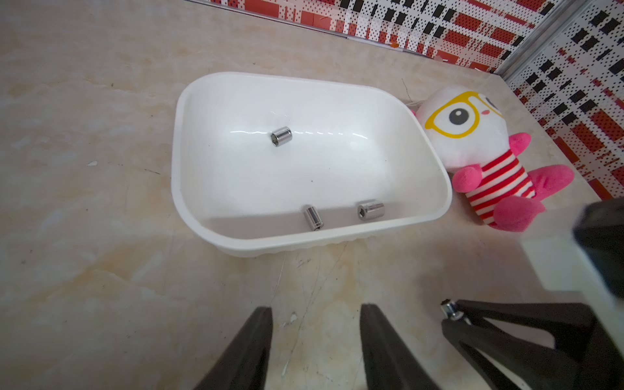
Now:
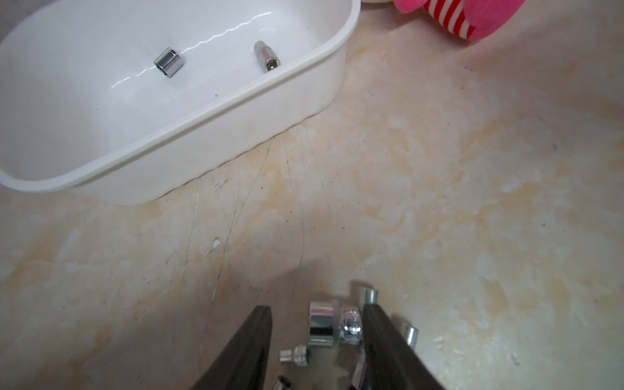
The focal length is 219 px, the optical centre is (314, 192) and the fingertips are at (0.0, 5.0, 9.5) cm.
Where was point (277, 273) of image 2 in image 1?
[341, 365]
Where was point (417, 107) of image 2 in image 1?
[450, 257]
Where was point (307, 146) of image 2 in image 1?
[374, 256]
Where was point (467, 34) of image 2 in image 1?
[489, 224]
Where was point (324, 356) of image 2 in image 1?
out of view
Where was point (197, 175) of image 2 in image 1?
[289, 250]
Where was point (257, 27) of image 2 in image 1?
[348, 140]
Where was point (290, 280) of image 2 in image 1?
[351, 376]
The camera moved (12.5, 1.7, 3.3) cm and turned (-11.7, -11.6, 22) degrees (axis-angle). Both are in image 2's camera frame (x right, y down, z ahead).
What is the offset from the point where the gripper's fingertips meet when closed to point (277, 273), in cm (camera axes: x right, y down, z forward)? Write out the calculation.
In image 1: (341, 365)
Lens distortion: small
Without the rotation = (341, 365) rotated by (11.7, 11.6, -22) degrees = (433, 283)
Disparity in x = 433 - 277 = 156 px
Pixels from centre = 433 - 314 = 119 px
Depth = (focal length · move right - pixels from centre · move ahead) / disparity = (219 · 12.5 - 119 · 3.3) / 156 = (2737.5 - 392.7) / 156 = 2344.8 / 156 = 15.0 cm
Right of the camera ≈ -2.6 cm
Down from the camera ≈ 5.2 cm
Offset = (right, down, depth) - fingertips = (-2.6, 5.2, 15.0) - (0.0, 5.0, 9.5) = (-2.6, 0.2, 5.5) cm
Between the fingers? no
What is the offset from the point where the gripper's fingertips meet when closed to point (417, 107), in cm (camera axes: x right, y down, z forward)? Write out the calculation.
In image 1: (450, 257)
Lens distortion: small
Without the rotation = (450, 257) rotated by (11.7, 11.6, -22) degrees = (526, 146)
Disparity in x = 526 - 417 = 109 px
Pixels from centre = 526 - 314 = 212 px
Depth = (focal length · move right - pixels from centre · move ahead) / disparity = (219 · 12.5 - 212 · 3.3) / 109 = (2737.5 - 699.6) / 109 = 2037.9 / 109 = 18.7 cm
Right of the camera ≈ 8.8 cm
Down from the camera ≈ -6.8 cm
Offset = (right, down, depth) - fingertips = (8.8, -6.8, 18.7) - (0.0, 5.0, 9.5) = (8.8, -11.8, 9.2) cm
Between the fingers? no
